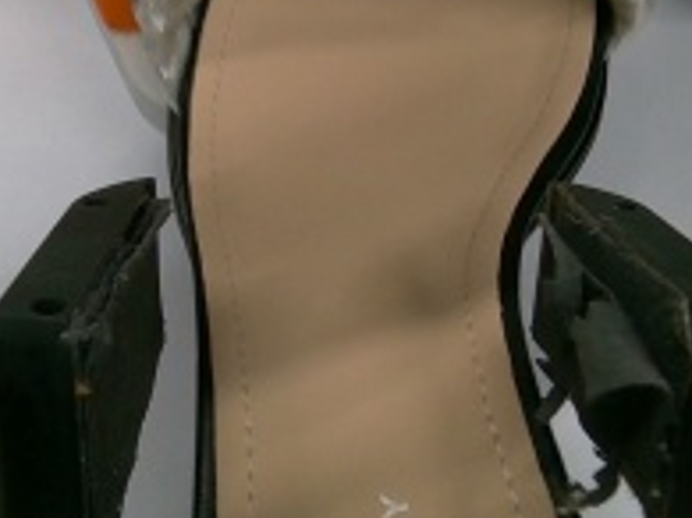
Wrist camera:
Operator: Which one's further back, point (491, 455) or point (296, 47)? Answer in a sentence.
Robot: It's point (296, 47).
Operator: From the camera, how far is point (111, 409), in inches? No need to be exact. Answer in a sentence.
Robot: I'd say 3 inches.
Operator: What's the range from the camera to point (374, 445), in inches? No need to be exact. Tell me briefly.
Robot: 4 inches or so.
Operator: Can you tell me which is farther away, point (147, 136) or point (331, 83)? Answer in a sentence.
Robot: Point (147, 136), it's more distant.
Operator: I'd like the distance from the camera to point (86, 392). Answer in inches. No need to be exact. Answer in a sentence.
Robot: The depth is 3 inches.
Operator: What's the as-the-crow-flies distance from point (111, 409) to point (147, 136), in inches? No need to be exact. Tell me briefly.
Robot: About 4 inches, straight-line.
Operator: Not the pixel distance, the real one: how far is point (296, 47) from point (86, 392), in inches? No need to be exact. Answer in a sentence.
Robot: I get 4 inches.
